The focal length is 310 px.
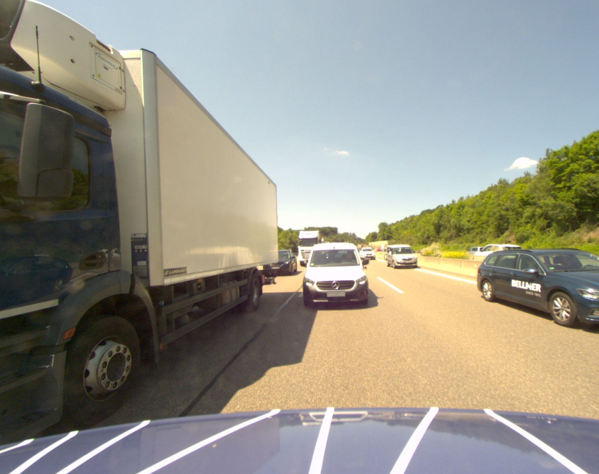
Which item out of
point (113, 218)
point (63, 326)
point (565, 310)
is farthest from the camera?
point (565, 310)

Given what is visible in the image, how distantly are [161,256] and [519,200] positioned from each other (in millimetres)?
72714

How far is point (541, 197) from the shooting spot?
48.9 meters

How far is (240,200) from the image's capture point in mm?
7152

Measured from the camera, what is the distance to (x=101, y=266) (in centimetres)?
321

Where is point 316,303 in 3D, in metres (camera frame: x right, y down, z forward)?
(0.47, 1.70, 7.68)

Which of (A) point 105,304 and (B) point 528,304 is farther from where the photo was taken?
(B) point 528,304

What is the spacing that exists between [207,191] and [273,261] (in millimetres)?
5175

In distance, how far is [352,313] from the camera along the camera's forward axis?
7822 millimetres

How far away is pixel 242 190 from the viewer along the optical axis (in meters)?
7.39

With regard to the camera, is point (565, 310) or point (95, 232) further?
point (565, 310)

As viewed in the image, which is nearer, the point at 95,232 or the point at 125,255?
the point at 95,232

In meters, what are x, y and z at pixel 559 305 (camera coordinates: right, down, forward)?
(4.80, 1.26, 5.13)

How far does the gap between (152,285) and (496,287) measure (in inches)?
296

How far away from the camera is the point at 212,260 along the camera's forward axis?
5.45 m

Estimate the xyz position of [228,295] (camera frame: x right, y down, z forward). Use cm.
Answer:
(-138, 117, 623)

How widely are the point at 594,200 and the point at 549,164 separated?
10.7 meters

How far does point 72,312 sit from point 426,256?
2569cm

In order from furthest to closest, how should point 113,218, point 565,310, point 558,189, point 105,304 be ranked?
point 558,189, point 565,310, point 113,218, point 105,304

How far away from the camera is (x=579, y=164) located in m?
43.7

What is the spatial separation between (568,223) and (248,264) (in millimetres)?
54452

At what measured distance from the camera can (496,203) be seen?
207ft

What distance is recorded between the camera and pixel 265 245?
9.32 m
